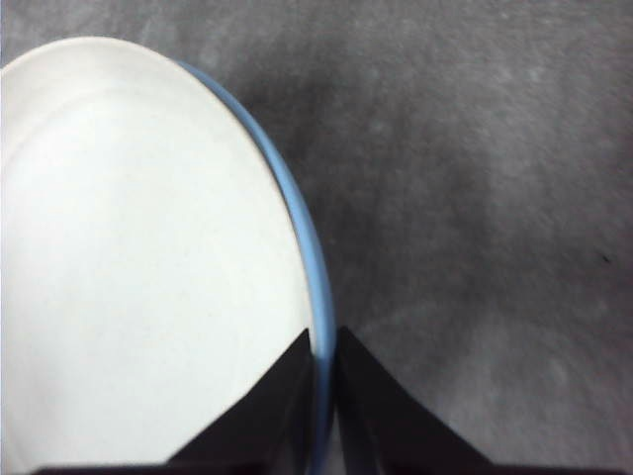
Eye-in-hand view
From the viewpoint of this photo, pixel <111, 89> is sixteen centimetres away.
Of pixel <270, 319> and pixel <90, 231>, the one nearer the lens is pixel <270, 319>.
Pixel <393, 350> lies at roughly eighteen centimetres from the camera.
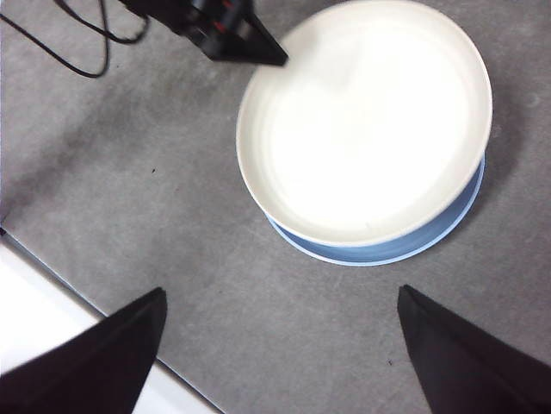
From the viewpoint of this photo, pixel <398, 86> is thirty-two centimetres away.
Of pixel <104, 231> and pixel <302, 72>, the one nearer the lens is pixel <302, 72>.
Pixel <424, 269> lies at roughly thirty-two centimetres from the camera.
